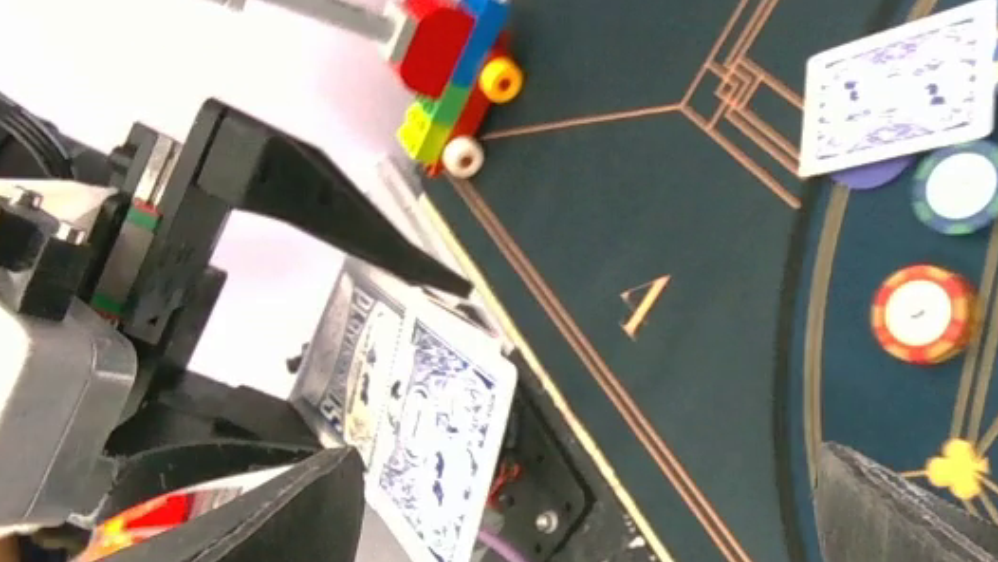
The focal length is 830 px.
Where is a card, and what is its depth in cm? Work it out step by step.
Position in the image: (902, 84)
Edge pixels: (804, 109), (995, 65)
Span in pixels = √((995 - 804)² + (109 - 65)²) = 196 px
True span ≈ 8.7 cm
Distance from the camera = focal length × true span / span in pixels = 830 × 8.7 / 196 = 36.8 cm
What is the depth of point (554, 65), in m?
0.563
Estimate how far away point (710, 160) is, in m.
0.456
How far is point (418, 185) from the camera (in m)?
0.686
